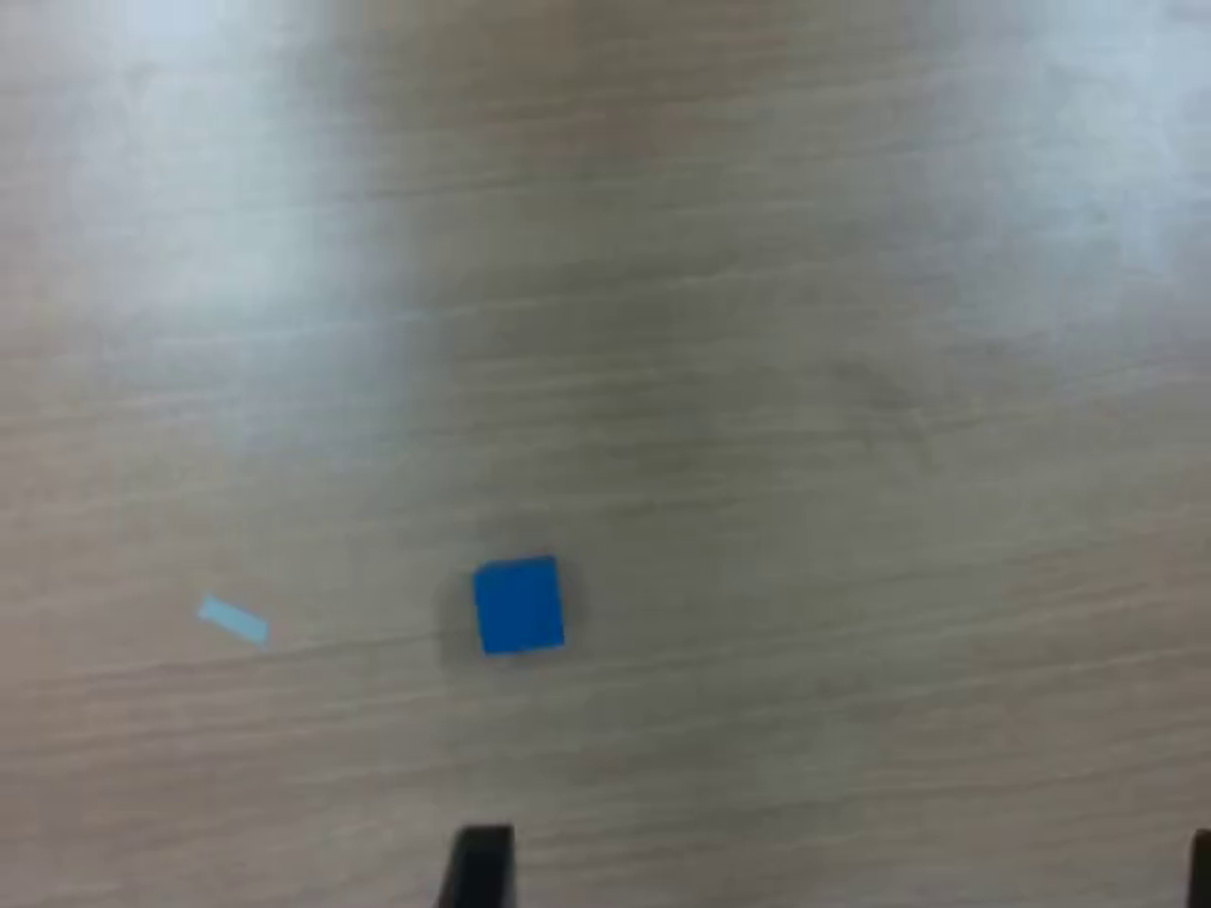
The depth at the blue cube at pixel (519,604) is 357 mm.
To grasp the blue cube at pixel (519,604), the gripper must open about 26 mm.
